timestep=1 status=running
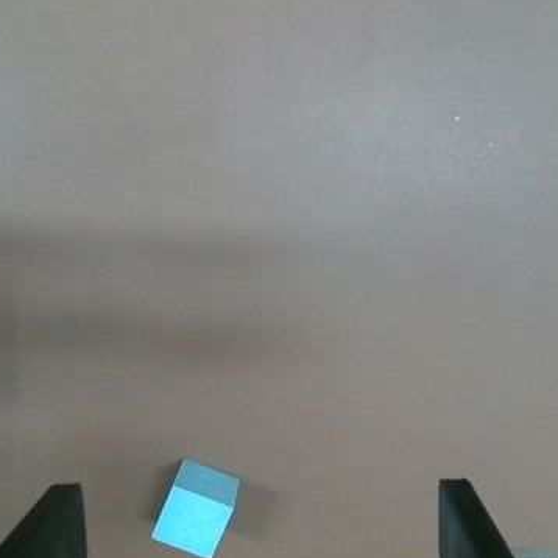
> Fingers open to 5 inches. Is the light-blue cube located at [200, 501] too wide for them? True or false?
False.
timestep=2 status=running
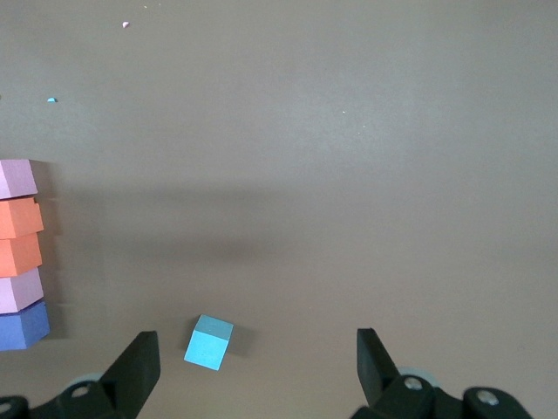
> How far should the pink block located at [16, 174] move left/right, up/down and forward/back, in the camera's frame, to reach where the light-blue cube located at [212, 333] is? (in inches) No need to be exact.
12 inches right, 10 inches down, 1 inch forward.
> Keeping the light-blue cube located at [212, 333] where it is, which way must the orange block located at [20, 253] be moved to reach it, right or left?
Right.
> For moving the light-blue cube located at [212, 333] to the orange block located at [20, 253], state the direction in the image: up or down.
Up.
